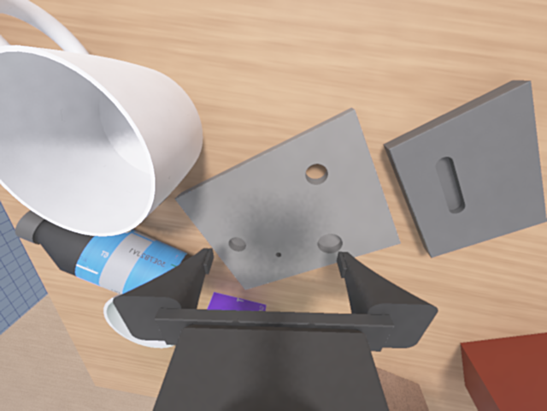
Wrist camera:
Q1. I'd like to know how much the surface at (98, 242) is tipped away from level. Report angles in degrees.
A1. 63°.

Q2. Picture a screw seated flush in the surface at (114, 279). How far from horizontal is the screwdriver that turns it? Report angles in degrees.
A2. 75°.

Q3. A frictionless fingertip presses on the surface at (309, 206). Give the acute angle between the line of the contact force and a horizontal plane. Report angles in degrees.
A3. 90°.

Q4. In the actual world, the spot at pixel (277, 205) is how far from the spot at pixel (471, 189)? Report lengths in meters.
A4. 0.132 metres.

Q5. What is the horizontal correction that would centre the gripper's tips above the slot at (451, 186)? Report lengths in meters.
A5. 0.122 metres.

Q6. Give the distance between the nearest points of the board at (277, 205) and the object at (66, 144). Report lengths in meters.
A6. 0.012 metres.

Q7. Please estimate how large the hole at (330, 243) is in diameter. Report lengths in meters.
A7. 0.020 metres.

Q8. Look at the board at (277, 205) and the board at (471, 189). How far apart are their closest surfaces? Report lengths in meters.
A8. 0.011 metres.

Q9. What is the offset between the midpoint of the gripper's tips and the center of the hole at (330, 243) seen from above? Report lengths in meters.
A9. 0.045 metres.

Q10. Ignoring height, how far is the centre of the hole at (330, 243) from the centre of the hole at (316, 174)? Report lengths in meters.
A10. 0.062 metres.

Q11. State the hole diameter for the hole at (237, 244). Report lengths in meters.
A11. 0.016 metres.

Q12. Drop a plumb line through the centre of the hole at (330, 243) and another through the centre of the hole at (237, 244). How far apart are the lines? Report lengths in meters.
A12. 0.079 metres.

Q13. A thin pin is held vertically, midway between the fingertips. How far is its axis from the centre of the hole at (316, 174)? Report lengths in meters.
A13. 0.050 metres.

